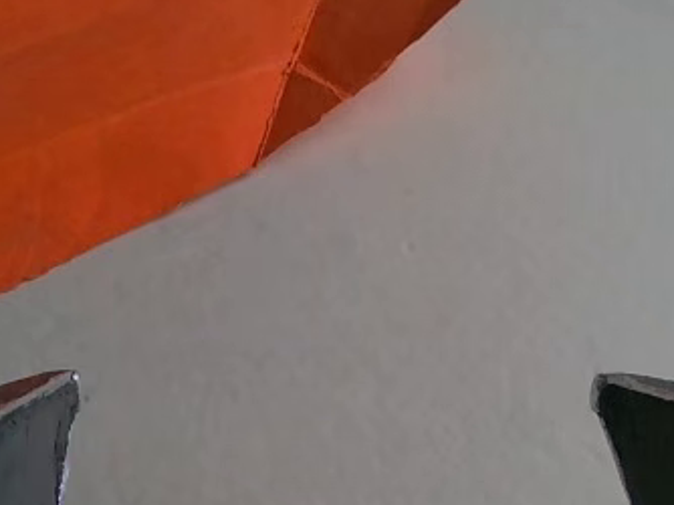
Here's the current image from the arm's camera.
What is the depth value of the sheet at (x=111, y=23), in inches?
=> From the lens, the sheet at (x=111, y=23) is about 8.5 inches away.
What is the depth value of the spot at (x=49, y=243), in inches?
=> From the lens, the spot at (x=49, y=243) is about 7.0 inches away.
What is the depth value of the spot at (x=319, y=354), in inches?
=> From the lens, the spot at (x=319, y=354) is about 6.6 inches away.
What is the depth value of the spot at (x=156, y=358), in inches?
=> From the lens, the spot at (x=156, y=358) is about 6.4 inches away.
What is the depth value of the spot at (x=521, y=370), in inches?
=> From the lens, the spot at (x=521, y=370) is about 6.7 inches away.
